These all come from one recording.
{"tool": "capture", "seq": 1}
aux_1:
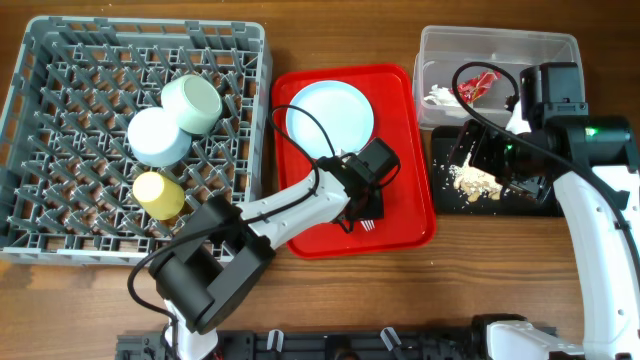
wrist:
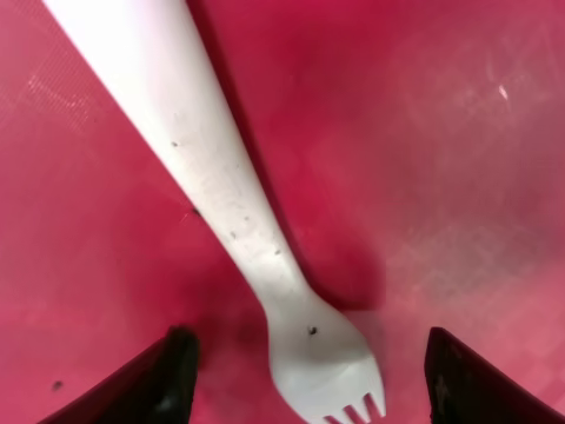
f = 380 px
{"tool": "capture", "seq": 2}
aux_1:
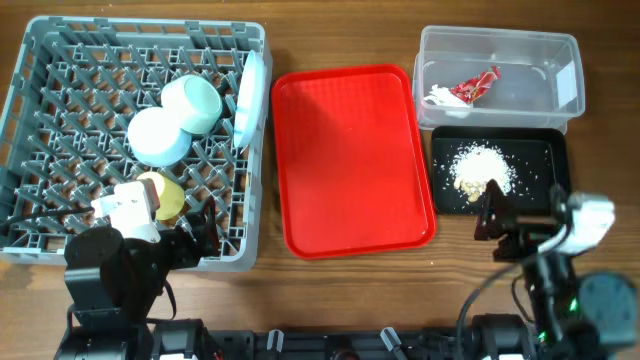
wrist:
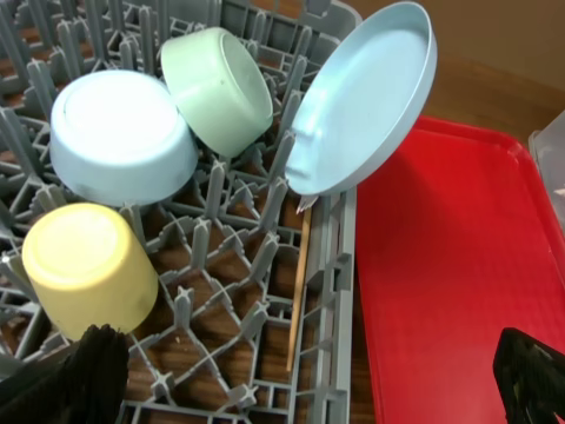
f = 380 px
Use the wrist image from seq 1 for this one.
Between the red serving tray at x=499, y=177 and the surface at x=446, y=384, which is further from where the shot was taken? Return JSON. {"result": "red serving tray at x=499, y=177"}
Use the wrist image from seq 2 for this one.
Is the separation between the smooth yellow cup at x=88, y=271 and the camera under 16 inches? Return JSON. {"result": true}
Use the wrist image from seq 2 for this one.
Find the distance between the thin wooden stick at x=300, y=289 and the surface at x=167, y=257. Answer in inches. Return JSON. {"result_in": 4.9}
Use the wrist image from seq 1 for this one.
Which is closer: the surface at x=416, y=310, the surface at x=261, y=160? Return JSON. {"result": "surface at x=261, y=160"}
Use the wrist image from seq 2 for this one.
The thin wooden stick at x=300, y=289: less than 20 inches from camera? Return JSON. {"result": true}
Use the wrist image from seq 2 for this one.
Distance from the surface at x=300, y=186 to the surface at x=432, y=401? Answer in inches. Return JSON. {"result_in": 9.2}
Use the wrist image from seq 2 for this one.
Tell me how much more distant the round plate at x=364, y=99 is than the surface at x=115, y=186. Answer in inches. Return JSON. {"result_in": 1.9}
